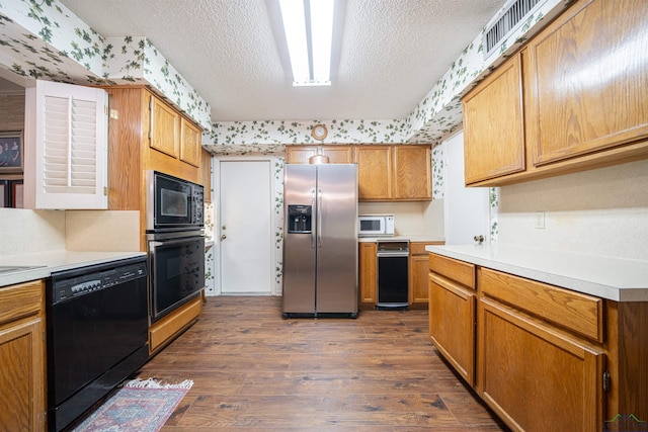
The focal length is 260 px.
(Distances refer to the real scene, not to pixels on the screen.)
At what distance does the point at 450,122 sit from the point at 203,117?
2.68 m

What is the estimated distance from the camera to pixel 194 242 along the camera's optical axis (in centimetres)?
257

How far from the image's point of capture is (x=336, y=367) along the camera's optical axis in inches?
74.7

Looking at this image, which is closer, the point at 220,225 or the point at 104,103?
the point at 104,103

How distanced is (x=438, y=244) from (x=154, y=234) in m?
2.99

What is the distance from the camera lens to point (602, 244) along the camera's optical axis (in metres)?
1.34

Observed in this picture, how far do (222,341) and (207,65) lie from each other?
7.97 ft

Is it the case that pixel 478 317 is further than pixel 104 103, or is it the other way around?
pixel 104 103

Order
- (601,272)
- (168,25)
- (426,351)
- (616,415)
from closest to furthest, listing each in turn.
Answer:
1. (616,415)
2. (601,272)
3. (168,25)
4. (426,351)

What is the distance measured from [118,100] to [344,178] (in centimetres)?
212

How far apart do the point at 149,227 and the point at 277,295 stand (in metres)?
2.22

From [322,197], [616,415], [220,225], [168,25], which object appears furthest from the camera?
[220,225]

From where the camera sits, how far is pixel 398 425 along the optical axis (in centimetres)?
137

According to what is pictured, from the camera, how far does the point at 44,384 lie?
1208 mm

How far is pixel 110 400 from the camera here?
1556 mm

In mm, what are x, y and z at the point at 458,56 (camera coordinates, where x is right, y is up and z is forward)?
(1078, 1286, 2061)

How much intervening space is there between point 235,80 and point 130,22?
0.84m

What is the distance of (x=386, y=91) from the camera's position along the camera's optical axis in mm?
2654

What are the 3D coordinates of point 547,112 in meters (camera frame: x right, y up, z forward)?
(1.16, 0.54, 1.33)

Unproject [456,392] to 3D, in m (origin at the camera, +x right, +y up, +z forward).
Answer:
(0.84, -1.11, 1.62)

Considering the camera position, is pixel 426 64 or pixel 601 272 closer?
pixel 601 272

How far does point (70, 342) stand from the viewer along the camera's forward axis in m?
1.31

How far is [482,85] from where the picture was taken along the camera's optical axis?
1854mm
